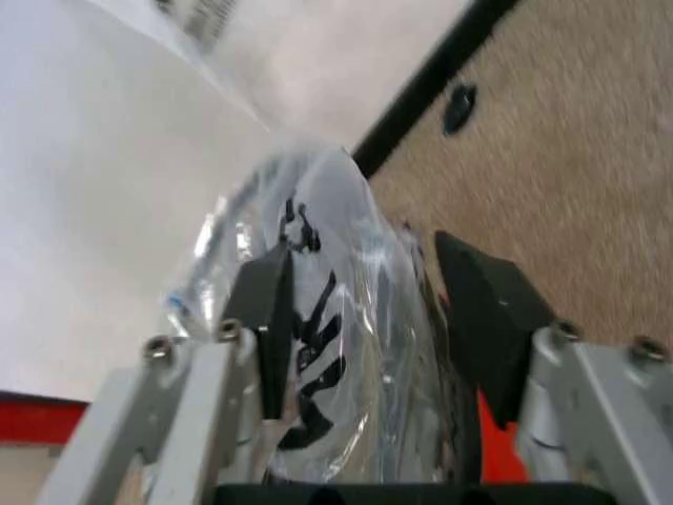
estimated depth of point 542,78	386 millimeters
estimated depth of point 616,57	335 millimeters
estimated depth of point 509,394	93 millimeters
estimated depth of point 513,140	394 millimeters
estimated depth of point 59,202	484 millimeters
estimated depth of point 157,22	372 millimeters
